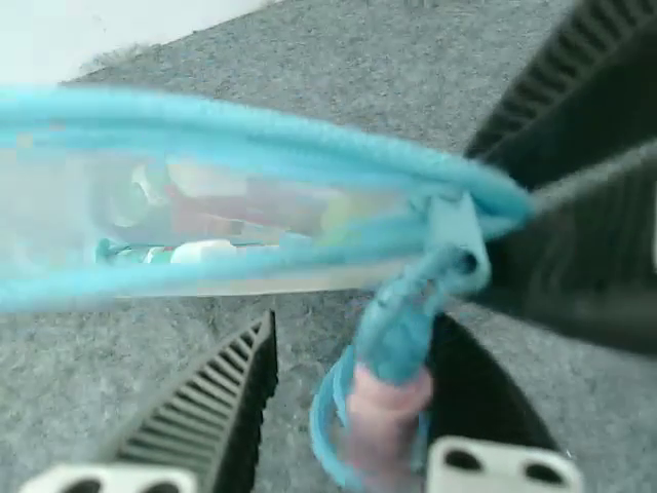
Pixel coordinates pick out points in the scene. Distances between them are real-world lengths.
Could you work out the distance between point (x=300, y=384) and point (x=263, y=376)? 0.106 meters
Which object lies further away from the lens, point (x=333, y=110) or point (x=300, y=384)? point (x=333, y=110)
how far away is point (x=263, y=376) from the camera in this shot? 0.110 meters
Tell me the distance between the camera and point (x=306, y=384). 0.211 meters
